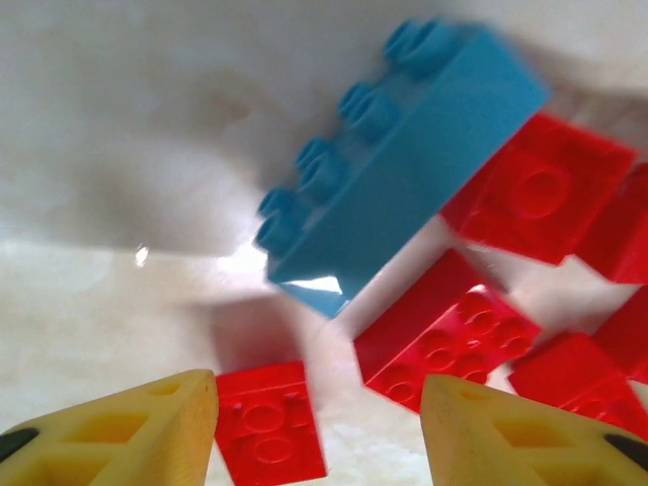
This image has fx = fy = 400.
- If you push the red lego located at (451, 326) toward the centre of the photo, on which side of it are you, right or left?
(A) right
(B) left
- A
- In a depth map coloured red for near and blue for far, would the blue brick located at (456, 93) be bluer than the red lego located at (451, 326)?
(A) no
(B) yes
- A
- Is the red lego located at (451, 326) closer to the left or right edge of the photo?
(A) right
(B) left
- A
